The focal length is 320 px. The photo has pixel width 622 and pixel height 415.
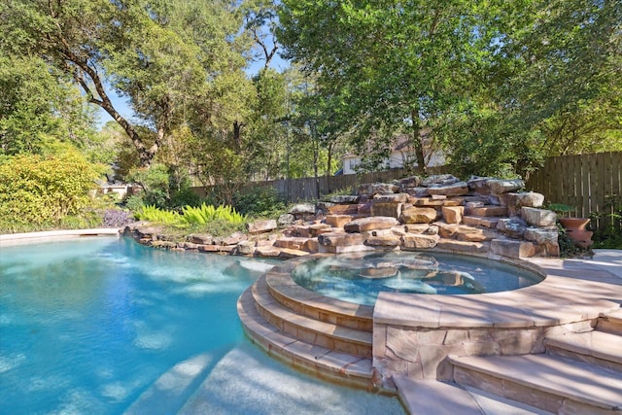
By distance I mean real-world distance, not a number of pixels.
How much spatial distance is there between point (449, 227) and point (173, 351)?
187 inches

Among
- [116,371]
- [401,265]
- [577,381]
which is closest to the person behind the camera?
[577,381]

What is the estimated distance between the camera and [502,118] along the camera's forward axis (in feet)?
23.2

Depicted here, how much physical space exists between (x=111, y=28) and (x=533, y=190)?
1598cm

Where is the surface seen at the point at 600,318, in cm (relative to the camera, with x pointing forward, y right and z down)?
(239, 217, 83)

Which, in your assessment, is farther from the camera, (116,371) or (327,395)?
(116,371)

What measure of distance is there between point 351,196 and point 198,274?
3679mm

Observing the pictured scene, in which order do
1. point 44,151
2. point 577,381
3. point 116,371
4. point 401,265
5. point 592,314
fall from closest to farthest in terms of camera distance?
point 577,381
point 592,314
point 116,371
point 401,265
point 44,151

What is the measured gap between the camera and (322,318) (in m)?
2.95

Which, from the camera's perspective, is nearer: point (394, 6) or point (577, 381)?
point (577, 381)

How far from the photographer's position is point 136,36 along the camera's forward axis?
12.6 metres

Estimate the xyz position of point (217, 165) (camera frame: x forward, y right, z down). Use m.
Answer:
(12.23, -3.60, -1.60)

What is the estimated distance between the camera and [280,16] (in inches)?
399

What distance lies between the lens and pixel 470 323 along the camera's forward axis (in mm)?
2189

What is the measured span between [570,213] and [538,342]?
5785 mm

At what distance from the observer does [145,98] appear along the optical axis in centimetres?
1366

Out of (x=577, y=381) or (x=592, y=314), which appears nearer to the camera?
(x=577, y=381)

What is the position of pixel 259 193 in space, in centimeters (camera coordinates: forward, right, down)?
(1194, -195, -51)

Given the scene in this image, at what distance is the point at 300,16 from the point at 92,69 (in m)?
10.5

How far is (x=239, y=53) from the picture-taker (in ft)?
50.8

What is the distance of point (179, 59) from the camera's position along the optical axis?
39.4 ft

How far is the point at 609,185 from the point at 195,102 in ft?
42.7

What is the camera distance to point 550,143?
8648 mm
